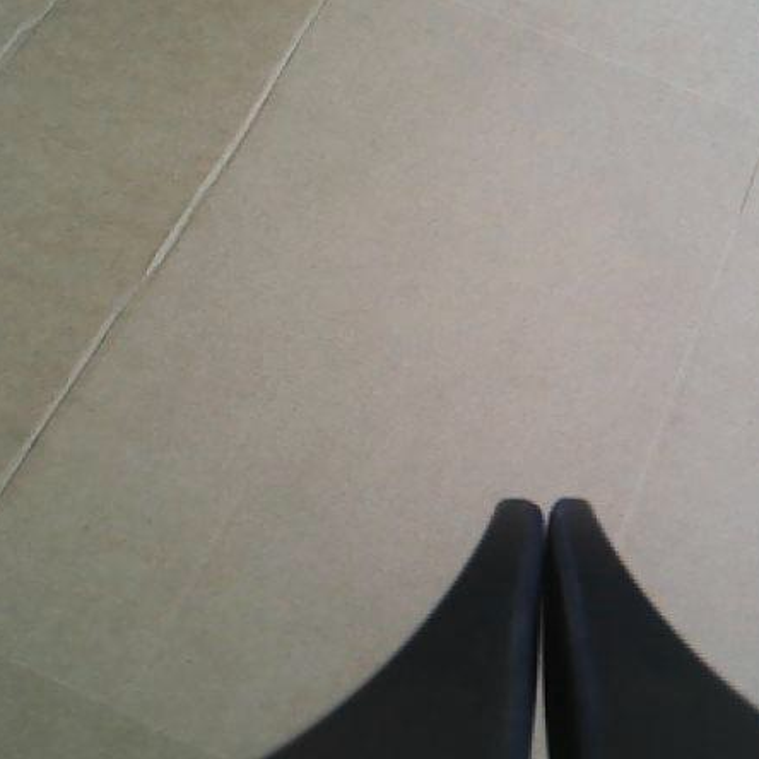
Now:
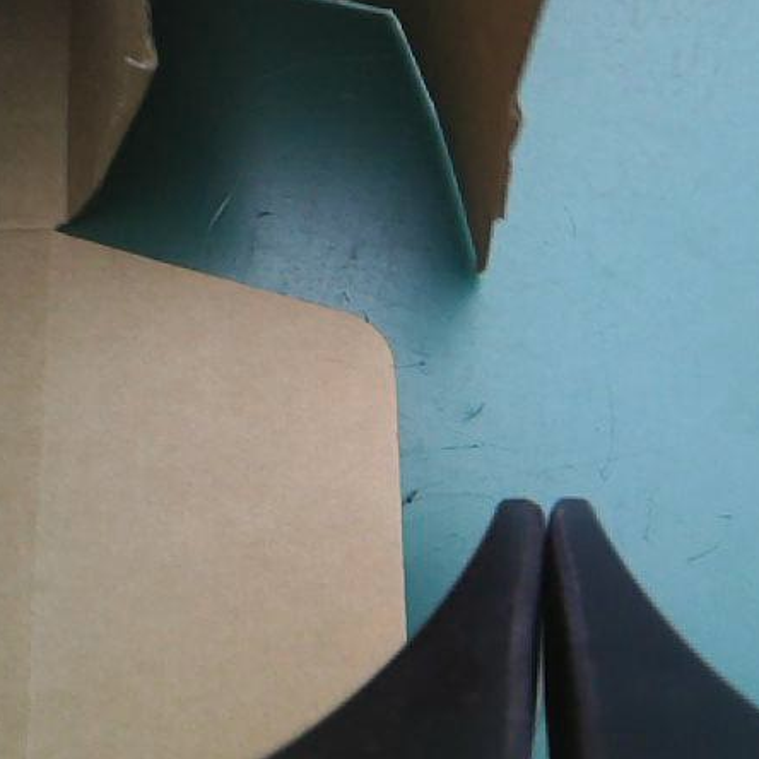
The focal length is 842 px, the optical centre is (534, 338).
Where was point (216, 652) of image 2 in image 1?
hidden
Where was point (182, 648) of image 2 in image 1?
hidden
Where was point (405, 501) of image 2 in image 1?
hidden
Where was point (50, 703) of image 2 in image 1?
hidden
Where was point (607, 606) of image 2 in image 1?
on the gripper
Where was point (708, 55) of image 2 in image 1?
out of view
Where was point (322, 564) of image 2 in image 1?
hidden
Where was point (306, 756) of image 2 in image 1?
on the gripper
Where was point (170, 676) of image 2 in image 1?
out of view
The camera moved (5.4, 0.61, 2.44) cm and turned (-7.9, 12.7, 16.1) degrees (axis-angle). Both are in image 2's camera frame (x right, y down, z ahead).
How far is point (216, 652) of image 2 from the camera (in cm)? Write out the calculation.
Match in image 1: hidden, so can't triangulate
Depth: about 23.6 cm
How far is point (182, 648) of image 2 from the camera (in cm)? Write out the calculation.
Match in image 1: hidden, so can't triangulate
Depth: about 23.4 cm
